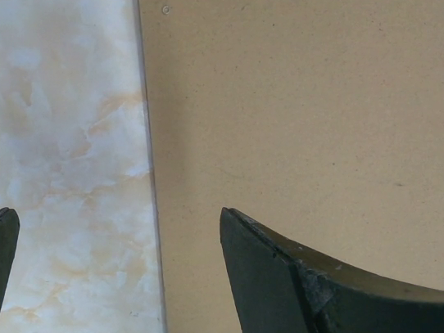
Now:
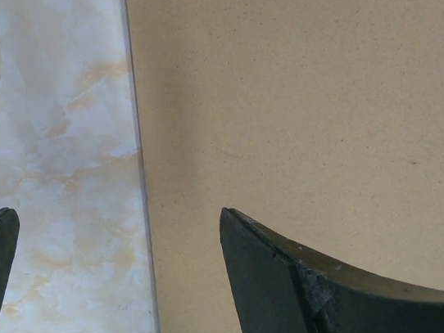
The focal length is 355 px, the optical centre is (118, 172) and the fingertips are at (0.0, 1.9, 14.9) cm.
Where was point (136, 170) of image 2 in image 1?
[148, 188]
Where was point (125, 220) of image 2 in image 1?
[138, 233]
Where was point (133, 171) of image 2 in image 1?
[145, 189]
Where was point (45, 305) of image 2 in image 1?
[62, 311]
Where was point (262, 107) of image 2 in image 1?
[261, 134]
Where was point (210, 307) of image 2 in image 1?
[214, 315]
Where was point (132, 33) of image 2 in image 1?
[147, 68]
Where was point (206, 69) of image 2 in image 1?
[212, 100]
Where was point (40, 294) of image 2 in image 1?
[58, 301]
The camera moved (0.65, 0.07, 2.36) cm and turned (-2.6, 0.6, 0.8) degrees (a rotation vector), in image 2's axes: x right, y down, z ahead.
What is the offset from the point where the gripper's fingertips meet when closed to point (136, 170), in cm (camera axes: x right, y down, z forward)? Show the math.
In image 1: (148, 188)
Lens distortion: small
Without the rotation = (148, 188) rotated by (2.6, -0.6, -0.8) degrees = (144, 171)
Disparity in x = 144 − 136 = 8 px, too small to triangulate
Depth by eye ≈ 20.0 cm
Right of the camera = (x − centre x) × depth ÷ focal length = (136 − 118) × 20.0 ÷ 355 = 1.0 cm
Down from the camera = (y − centre y) × depth ÷ focal length = (170 − 172) × 20.0 ÷ 355 = -0.1 cm
Offset = (right, down, depth) − fingertips = (1.0, -0.1, 20.0) − (0.0, 1.9, 14.9) = (1.0, -2.0, 5.1) cm
Would closing now pinch that exact spot? no
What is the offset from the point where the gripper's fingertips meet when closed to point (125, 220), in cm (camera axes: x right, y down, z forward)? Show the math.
In image 1: (138, 233)
Lens distortion: small, but there's too little parallax to triangulate reliably
Depth by eye ≈ 20.9 cm
Right of the camera = (x − centre x) × depth ÷ focal length = (125 − 118) × 20.9 ÷ 355 = 0.4 cm
Down from the camera = (y − centre y) × depth ÷ focal length = (220 − 172) × 20.9 ÷ 355 = 2.8 cm
Offset = (right, down, depth) − fingertips = (0.4, 2.8, 20.9) − (0.0, 1.9, 14.9) = (0.4, 0.9, 6.0) cm
Would closing now pinch that exact spot? no
